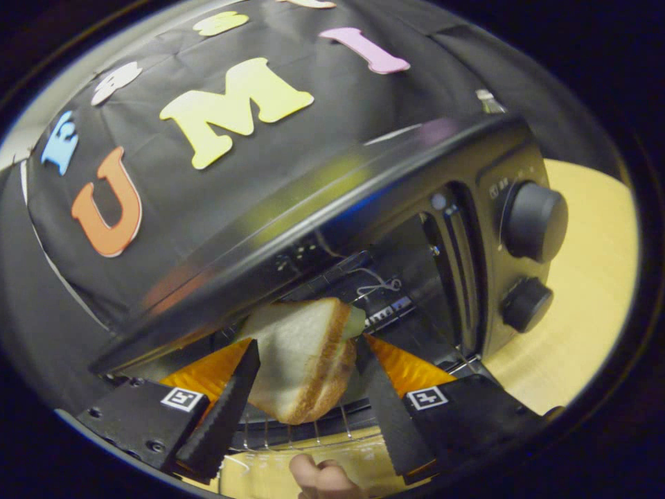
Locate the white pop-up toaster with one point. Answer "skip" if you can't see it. skip
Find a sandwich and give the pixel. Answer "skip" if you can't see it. (303, 357)
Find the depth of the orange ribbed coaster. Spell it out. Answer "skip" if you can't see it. skip
